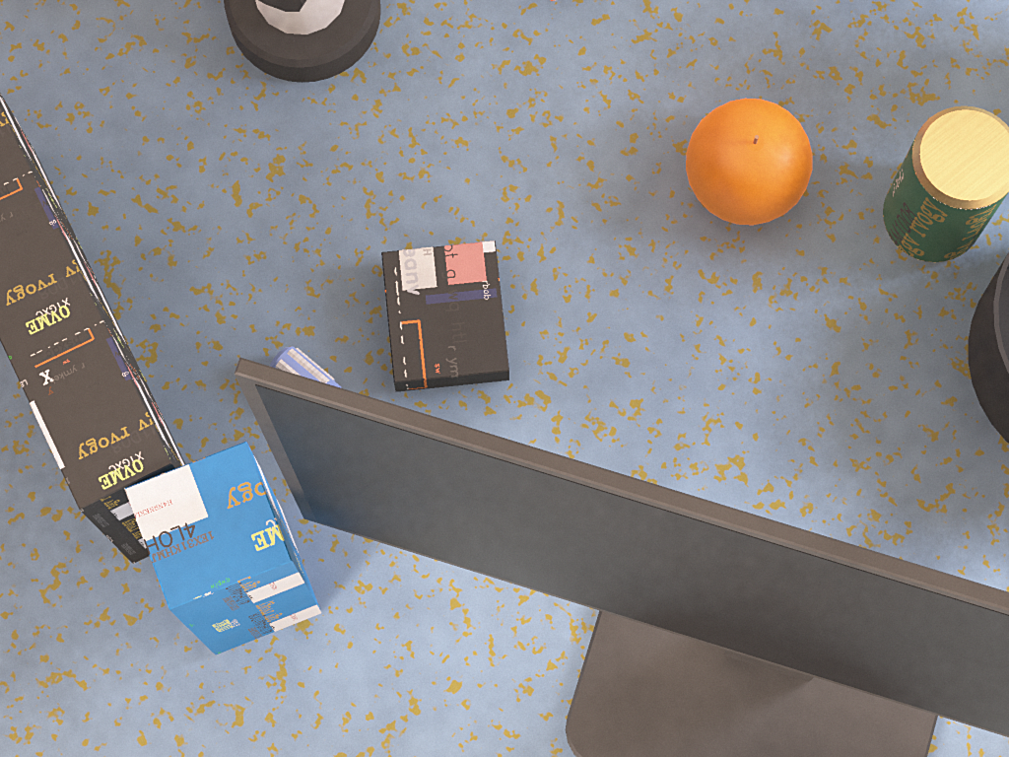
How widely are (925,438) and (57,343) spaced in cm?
55.7

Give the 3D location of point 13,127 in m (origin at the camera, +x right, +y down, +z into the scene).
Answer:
(-0.291, -0.148, 1.369)

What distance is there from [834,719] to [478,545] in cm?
30.2

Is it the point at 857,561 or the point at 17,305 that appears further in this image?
the point at 17,305

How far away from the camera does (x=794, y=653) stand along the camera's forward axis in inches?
50.52

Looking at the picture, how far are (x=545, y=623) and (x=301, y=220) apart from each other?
311 mm

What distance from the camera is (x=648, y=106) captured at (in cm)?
154.1

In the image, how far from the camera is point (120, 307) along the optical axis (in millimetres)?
1509

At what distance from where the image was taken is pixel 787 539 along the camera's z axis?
1003mm

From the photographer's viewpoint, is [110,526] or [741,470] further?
[741,470]

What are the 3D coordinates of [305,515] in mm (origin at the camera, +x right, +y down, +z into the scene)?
(-116, 80, 1355)

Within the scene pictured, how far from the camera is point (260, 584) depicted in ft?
4.235

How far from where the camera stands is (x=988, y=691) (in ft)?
3.960

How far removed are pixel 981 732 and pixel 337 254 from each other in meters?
0.513

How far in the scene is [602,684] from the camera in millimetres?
1441

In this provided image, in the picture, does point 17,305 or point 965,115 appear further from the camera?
point 965,115

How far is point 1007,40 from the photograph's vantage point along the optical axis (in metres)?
1.552
